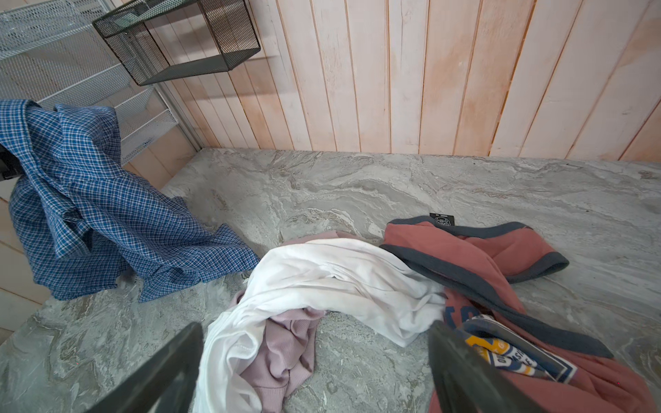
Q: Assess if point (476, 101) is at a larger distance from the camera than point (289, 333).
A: yes
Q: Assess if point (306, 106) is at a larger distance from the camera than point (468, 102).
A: yes
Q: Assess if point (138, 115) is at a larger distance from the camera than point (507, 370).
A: yes
